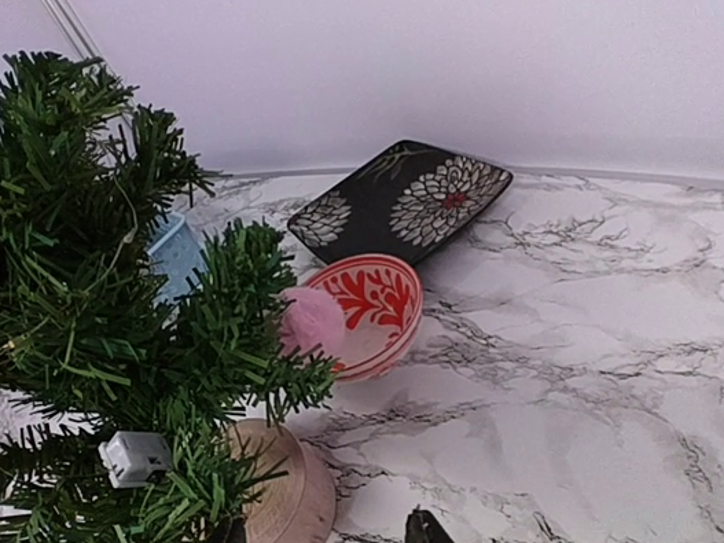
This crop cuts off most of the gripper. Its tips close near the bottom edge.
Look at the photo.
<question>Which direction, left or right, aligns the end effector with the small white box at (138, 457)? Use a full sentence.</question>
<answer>In the photo, the small white box is found to the left of the gripper.</answer>
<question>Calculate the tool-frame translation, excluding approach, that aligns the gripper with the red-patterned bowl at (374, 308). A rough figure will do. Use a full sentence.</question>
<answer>In the gripper frame, pointing the fingers straight at the red-patterned bowl at (374, 308) calls for a shift of 5 cm to the right and 9 cm down.</answer>
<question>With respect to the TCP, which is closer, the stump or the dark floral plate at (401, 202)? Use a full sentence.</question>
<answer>Between the stump and the dark floral plate, the end effector is closest to the stump.</answer>
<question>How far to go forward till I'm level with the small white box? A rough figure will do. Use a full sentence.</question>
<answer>For the fingertips to be even with the small white box, the arm must advance 6 cm.</answer>
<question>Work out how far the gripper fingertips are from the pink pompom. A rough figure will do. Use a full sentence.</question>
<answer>The gap from the gripper tips to the pink pompom is around 19 cm.</answer>
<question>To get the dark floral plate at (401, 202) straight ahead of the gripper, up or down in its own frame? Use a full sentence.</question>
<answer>In the gripper's own frame, the vertical direction toward the dark floral plate at (401, 202) is down.</answer>
